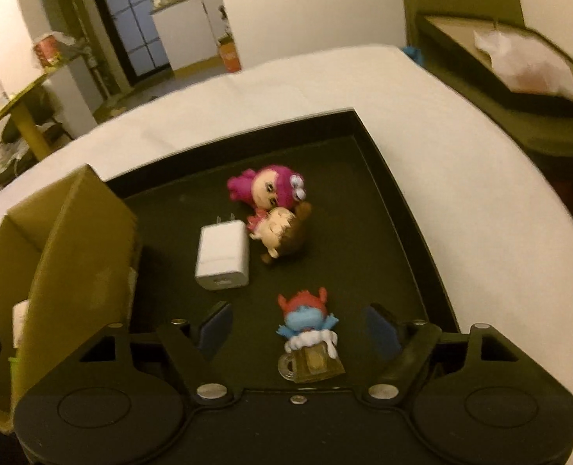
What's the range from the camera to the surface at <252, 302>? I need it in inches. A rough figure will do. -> It's about 7 inches away.
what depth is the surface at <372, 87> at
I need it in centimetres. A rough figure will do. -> Around 35 centimetres.
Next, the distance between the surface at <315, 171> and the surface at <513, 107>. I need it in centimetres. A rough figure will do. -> Best guess: 32 centimetres.
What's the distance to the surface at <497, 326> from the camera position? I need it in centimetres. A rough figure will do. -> 13 centimetres, roughly.
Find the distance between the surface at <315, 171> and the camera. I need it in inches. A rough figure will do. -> About 10 inches.
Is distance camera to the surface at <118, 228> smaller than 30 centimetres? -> yes
